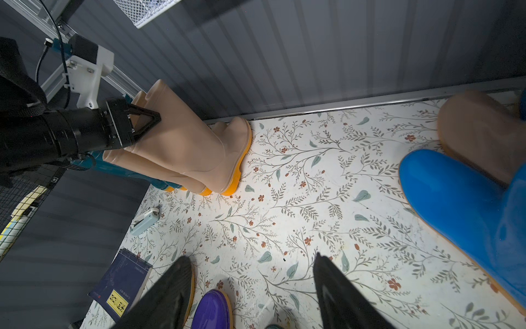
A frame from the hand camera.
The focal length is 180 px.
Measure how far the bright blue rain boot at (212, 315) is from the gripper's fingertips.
34.3 cm
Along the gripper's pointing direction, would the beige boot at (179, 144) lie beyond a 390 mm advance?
no
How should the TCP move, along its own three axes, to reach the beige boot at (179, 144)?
left by 14.7 cm / down by 4.4 cm / forward by 26.7 cm
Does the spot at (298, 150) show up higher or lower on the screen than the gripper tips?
higher
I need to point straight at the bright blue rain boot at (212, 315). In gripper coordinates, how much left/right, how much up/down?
left by 8.0 cm / down by 30.9 cm
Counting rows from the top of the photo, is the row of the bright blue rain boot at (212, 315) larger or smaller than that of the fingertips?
larger
